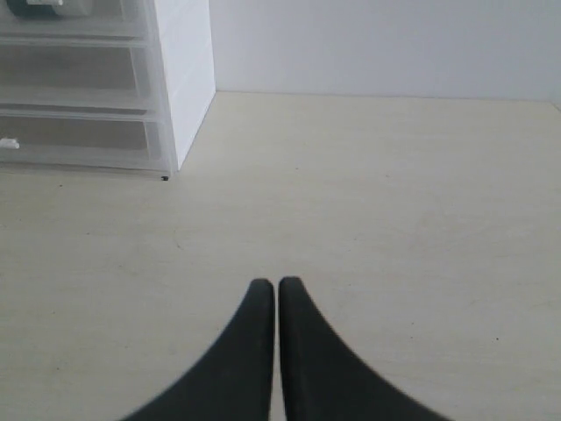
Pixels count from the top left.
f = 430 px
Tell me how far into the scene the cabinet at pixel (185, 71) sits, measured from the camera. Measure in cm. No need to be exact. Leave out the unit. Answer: 50
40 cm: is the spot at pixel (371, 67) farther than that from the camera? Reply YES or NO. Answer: YES.
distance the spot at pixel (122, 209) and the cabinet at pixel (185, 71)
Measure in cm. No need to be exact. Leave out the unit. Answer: 18
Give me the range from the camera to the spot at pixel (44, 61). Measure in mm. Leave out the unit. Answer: 428
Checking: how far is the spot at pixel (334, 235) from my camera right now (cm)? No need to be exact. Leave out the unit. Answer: 41
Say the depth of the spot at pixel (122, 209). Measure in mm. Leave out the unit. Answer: 436
